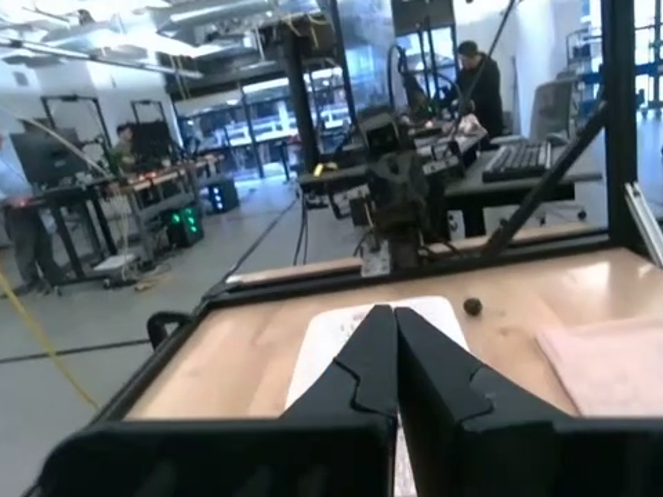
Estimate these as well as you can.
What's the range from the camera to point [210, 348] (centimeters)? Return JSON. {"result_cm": 67.5}
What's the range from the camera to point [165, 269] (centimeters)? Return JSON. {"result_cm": 415.8}
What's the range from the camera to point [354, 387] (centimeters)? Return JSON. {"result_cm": 6.7}
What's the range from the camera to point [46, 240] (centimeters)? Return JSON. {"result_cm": 398.2}
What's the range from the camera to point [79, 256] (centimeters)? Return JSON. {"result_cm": 404.9}
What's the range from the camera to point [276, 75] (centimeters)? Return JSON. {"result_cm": 494.4}
